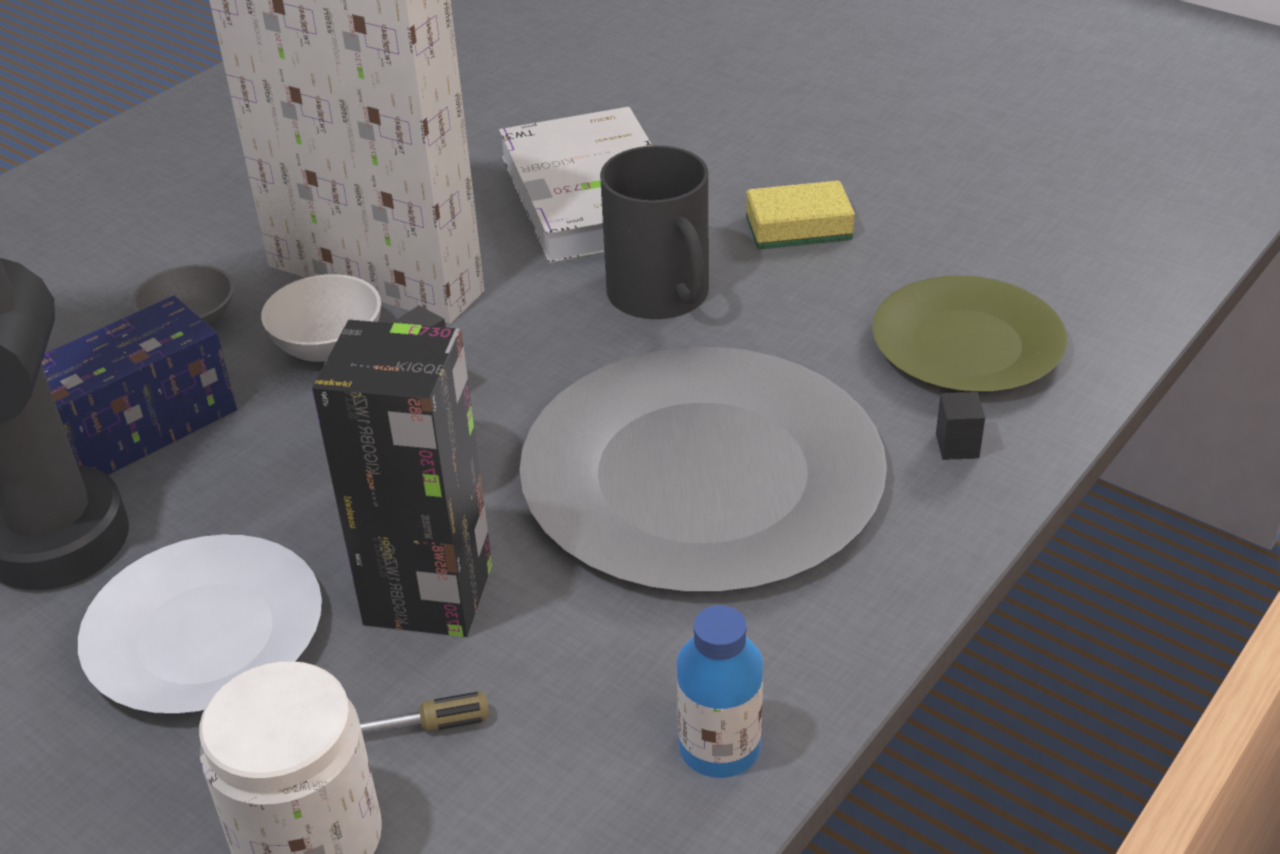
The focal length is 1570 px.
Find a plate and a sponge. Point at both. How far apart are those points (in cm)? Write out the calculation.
Plate: pixel (969, 333), depth ~ 126.2 cm
Sponge: pixel (799, 214), depth ~ 135.8 cm
Offset in the image plane ~ 16.8 cm
Depth offset = 135.8 - 126.2 = 9.6 cm
Distance = sqrt(offset in the image plane**2 + depth offset**2) = sqrt(16.8**2 + 9.6**2) = 19.3 cm
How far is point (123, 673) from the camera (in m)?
1.006
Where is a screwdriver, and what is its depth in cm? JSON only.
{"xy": [436, 714], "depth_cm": 96.4}
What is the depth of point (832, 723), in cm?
97.2
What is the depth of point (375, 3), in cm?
113.0
